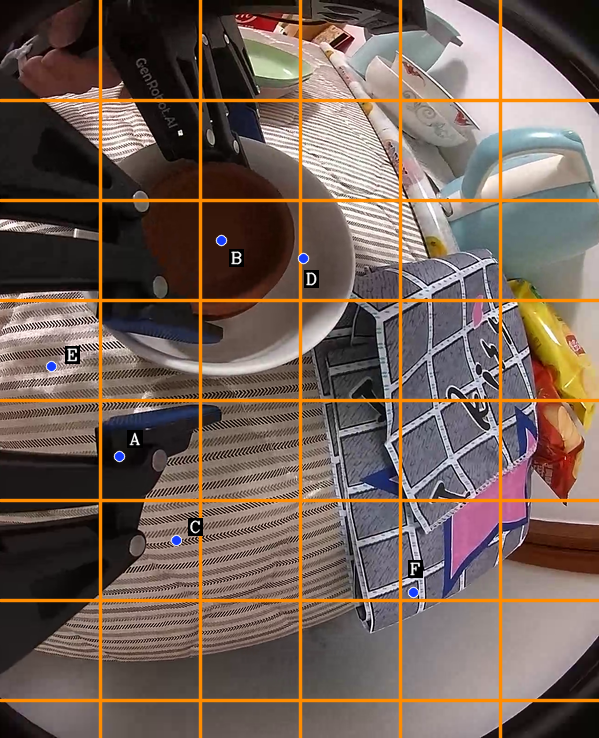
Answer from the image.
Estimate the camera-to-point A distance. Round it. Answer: ~6 centimetres.
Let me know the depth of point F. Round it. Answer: ~14 centimetres.
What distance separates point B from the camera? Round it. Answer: ~11 centimetres.
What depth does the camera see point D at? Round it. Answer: ~14 centimetres.
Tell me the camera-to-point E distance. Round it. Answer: ~12 centimetres.
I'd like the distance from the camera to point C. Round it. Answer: ~13 centimetres.
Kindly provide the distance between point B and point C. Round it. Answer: ~16 centimetres.
